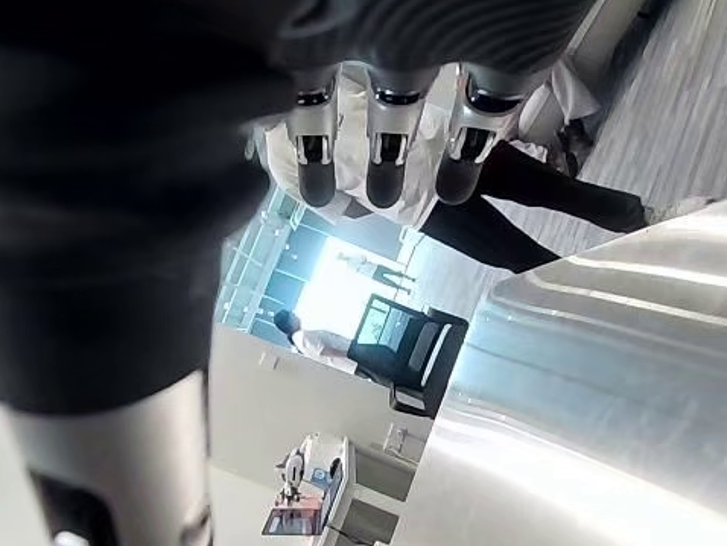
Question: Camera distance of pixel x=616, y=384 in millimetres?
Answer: approximately 265 mm

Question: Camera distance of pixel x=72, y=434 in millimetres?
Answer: approximately 58 mm

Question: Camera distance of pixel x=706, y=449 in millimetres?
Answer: approximately 199 mm

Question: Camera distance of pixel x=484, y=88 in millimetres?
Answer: approximately 119 mm

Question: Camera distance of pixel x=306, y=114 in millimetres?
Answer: approximately 143 mm

